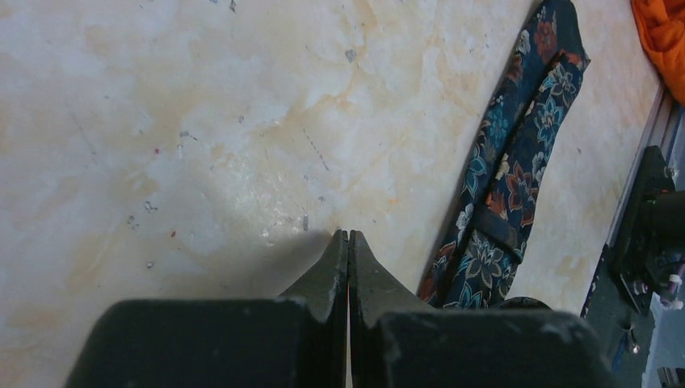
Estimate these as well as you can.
(1) What's the depth to the point at (434, 20) (metres)? Number only.
Solution: 0.211
(2) Would you say the point at (610, 148) is behind the point at (275, 70), depth-wise, from the camera's view?
Solution: yes
(3) So which is further, the point at (118, 124) or the point at (303, 102)?
Solution: point at (303, 102)
(4) What distance separates the point at (136, 89) from the camera (metres)? Number only.
Solution: 0.118
(5) Give the depth of the point at (191, 21) relative to the camera. Measure in metres. Number only.
Solution: 0.130
